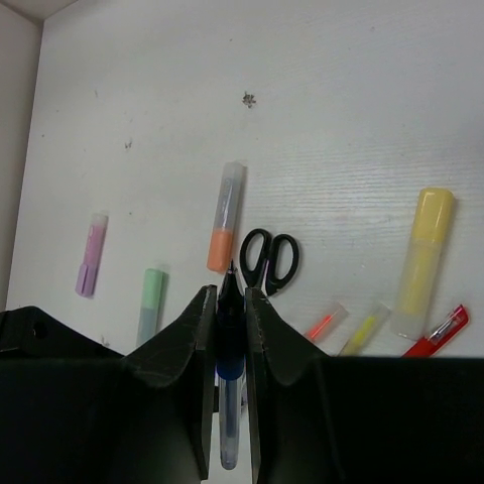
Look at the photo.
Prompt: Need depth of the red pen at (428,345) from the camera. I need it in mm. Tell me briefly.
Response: 298 mm, roughly.

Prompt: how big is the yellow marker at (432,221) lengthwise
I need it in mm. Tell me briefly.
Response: Approximately 116 mm.

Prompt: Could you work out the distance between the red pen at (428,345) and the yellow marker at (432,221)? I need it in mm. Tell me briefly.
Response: Close to 94 mm.

